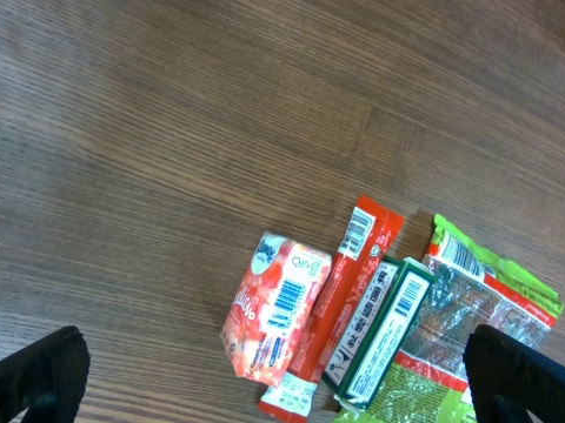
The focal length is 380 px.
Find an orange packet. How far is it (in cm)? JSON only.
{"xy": [290, 268], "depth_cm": 19.1}
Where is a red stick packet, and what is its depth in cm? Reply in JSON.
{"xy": [376, 223], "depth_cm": 25.3}
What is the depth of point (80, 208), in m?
0.212
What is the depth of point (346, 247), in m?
0.251
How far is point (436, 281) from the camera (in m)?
0.254
